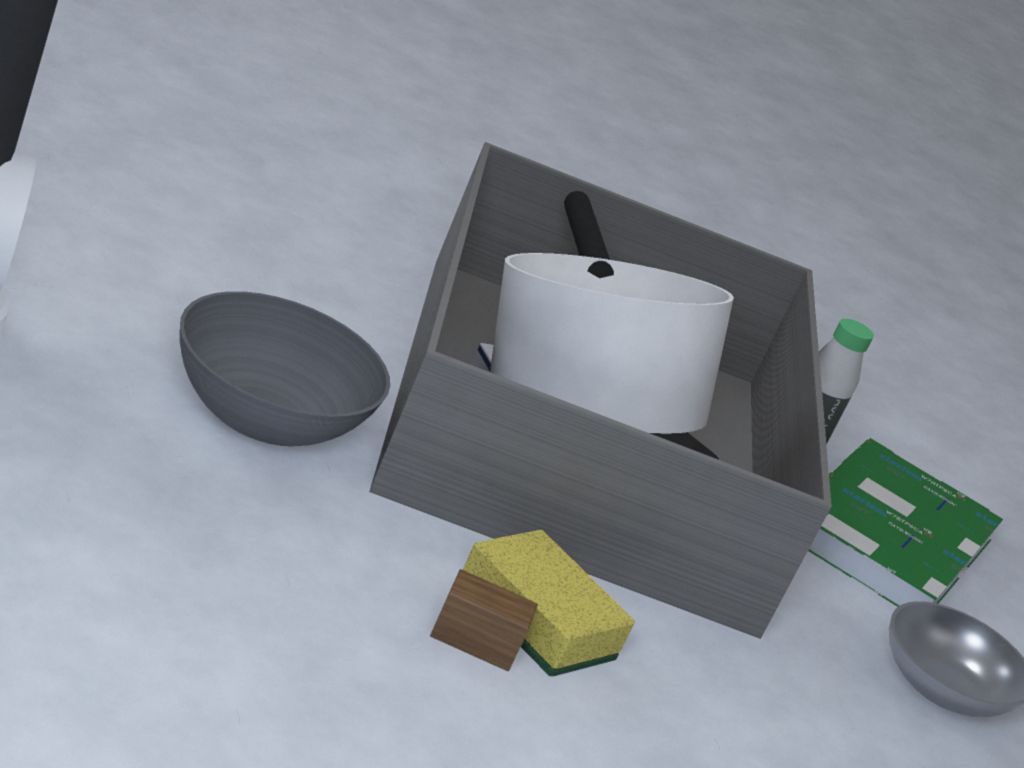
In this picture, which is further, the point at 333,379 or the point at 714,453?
the point at 714,453

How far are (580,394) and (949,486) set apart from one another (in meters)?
0.444

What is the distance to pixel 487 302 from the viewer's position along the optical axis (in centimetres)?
187.0

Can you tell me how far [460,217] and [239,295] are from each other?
0.232m

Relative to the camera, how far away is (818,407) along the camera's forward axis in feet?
5.424

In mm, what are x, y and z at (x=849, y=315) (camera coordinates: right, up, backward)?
(329, 67, -2147)

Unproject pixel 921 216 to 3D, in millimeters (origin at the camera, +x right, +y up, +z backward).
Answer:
(458, 187, -2465)

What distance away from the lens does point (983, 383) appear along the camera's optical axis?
2.127 meters

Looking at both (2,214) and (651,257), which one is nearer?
(2,214)

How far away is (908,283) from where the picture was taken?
89.64 inches

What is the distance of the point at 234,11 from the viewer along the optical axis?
7.295 feet

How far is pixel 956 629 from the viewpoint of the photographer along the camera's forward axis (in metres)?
1.651

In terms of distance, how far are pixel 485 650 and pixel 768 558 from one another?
238 millimetres

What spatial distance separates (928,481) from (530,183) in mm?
417

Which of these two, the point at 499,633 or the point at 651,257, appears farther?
the point at 651,257

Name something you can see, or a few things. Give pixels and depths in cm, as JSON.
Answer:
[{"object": "block", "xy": [484, 620], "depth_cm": 141.7}]

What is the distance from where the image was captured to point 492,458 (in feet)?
5.024

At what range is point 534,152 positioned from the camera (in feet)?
7.223
